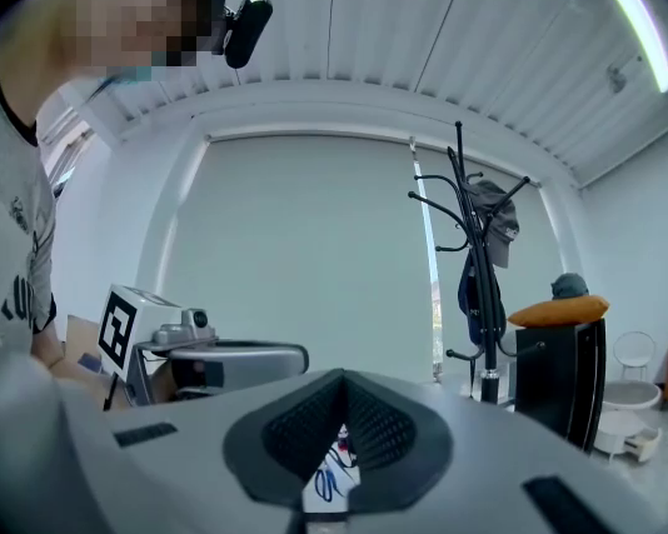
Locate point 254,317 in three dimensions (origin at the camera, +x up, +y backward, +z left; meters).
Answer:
(-0.270, -0.987, 0.440)

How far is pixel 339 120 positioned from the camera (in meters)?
1.320

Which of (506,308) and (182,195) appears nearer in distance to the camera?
(506,308)

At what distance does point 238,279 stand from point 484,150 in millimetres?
2309

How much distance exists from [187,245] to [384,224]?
1288mm

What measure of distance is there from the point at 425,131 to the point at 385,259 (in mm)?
1220

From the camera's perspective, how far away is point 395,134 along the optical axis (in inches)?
53.27

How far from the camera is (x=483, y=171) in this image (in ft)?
4.558

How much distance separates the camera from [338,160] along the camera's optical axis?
51.31 inches

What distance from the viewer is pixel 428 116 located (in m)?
1.256

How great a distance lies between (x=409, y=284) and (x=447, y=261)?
1.049ft

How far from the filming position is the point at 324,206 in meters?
1.188

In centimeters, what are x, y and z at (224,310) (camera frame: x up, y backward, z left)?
(-24.0, -98.7, 62.4)

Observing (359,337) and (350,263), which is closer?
(359,337)

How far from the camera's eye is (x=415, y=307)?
1031 mm

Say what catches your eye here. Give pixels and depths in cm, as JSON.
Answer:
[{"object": "umbrella", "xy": [472, 297], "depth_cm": 45.3}]

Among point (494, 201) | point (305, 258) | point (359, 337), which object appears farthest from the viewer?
point (305, 258)

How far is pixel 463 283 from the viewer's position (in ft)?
1.587
